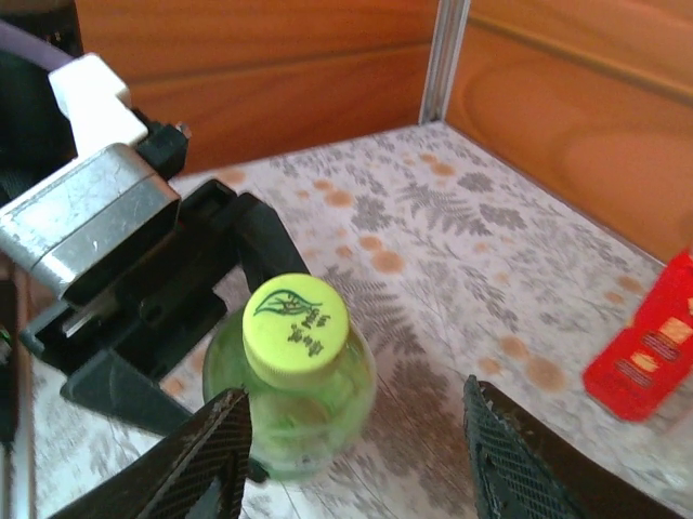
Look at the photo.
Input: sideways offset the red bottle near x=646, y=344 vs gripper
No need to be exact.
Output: I'd say 9 inches right.
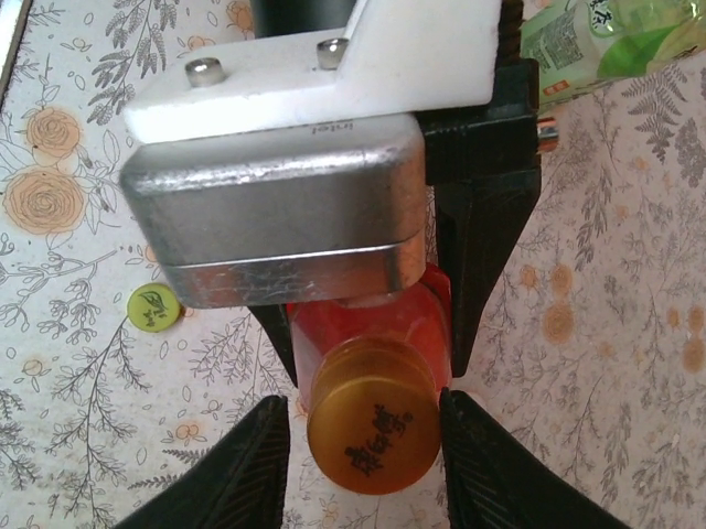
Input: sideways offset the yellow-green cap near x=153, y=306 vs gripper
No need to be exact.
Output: I'd say 5 inches left.
